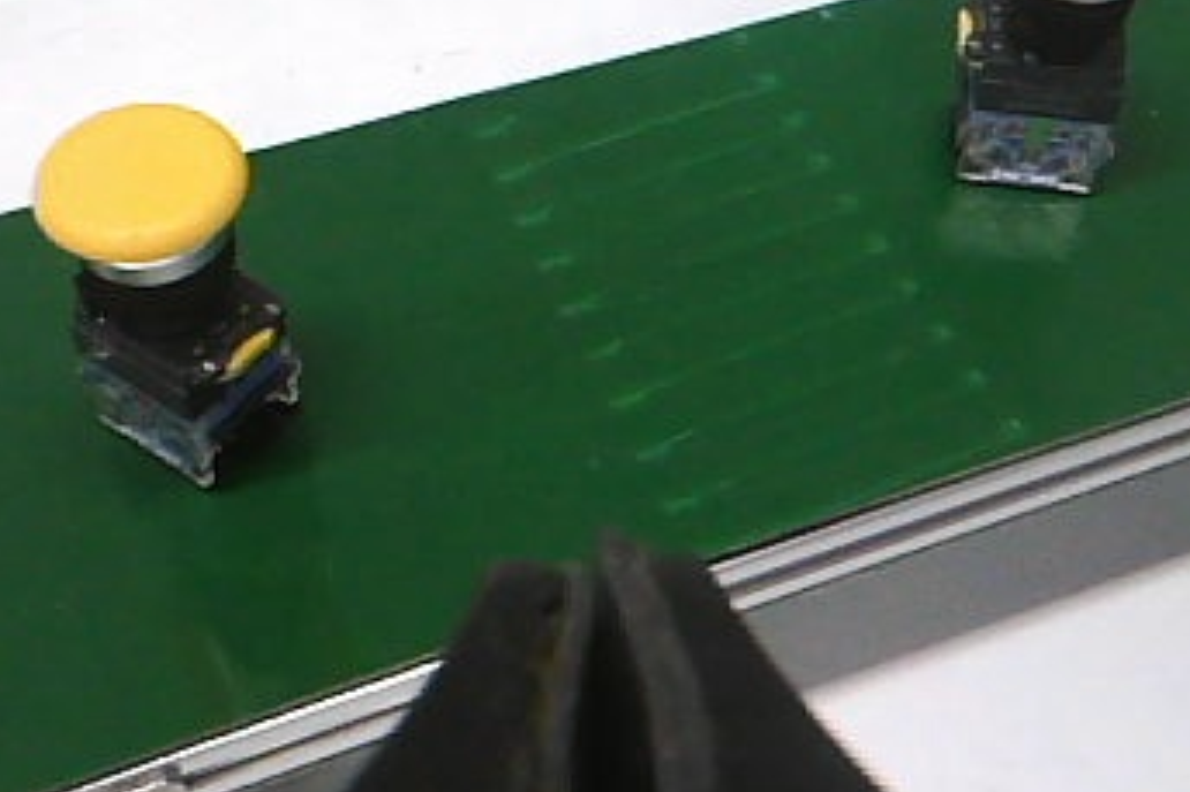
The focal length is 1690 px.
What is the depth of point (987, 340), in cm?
38.1
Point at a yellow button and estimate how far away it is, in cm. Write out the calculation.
Position in the image: (140, 185)
Edge pixels: (36, 185), (247, 185)
Size in pixels = 247 − 36 = 211 px
True size ≈ 3.7 cm
Depth = focal length × true size ÷ size in pixels = 1690 × 3.7 ÷ 211 = 29.6 cm
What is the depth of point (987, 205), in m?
0.41
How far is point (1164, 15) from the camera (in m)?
0.45
